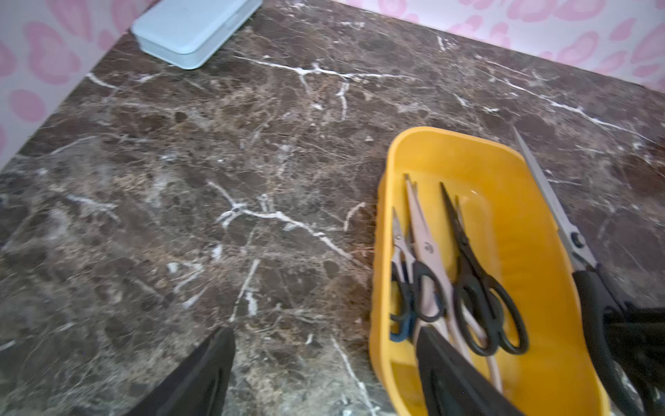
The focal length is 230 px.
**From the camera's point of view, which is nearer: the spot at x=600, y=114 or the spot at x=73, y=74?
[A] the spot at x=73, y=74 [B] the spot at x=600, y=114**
A

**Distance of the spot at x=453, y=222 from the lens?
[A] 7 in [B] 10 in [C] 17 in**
B

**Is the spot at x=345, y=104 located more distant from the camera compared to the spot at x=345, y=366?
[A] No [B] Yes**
B

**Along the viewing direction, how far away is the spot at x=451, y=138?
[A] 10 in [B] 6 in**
A

